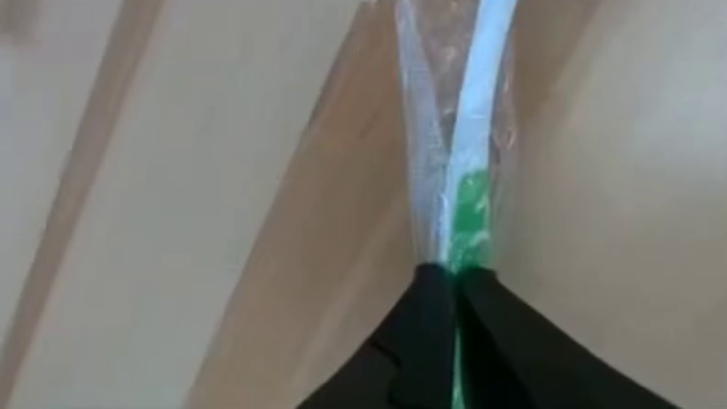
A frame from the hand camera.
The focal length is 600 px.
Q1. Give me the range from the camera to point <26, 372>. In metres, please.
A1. 0.13

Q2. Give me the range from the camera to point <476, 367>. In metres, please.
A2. 0.08

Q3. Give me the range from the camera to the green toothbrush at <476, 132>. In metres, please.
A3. 0.10

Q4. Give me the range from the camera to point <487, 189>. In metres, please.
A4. 0.10

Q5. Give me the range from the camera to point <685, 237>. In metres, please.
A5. 0.10

